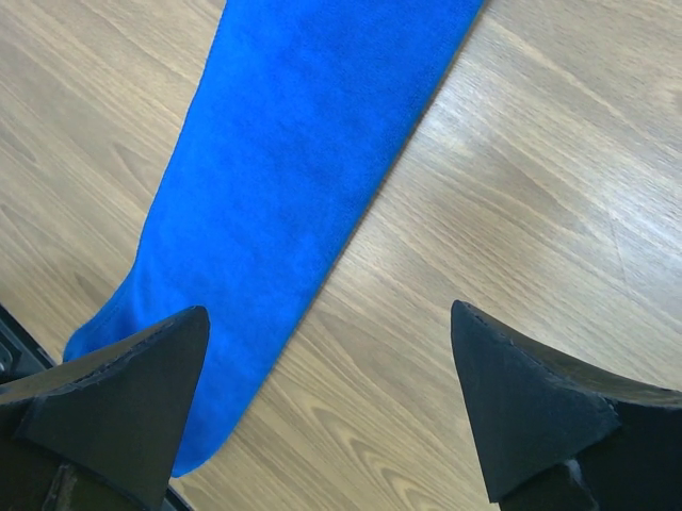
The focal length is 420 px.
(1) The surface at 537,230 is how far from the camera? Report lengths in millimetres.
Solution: The camera is 229 mm from the surface at 537,230.
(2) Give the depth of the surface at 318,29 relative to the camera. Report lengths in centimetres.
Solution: Roughly 25.1 cm from the viewpoint.
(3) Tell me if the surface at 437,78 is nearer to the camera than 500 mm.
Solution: Yes.
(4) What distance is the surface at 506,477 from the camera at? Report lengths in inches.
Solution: Somewhere near 3.9 in.
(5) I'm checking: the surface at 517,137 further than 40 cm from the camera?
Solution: No.
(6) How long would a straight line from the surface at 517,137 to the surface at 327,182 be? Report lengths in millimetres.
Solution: ~113 mm
